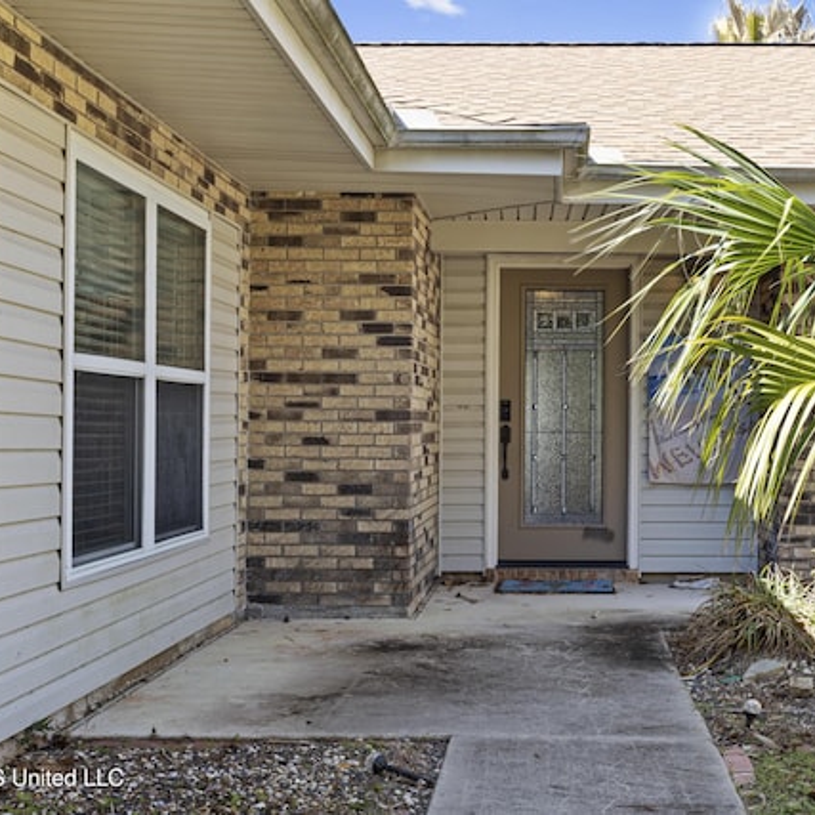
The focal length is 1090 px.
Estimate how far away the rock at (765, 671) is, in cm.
490.6
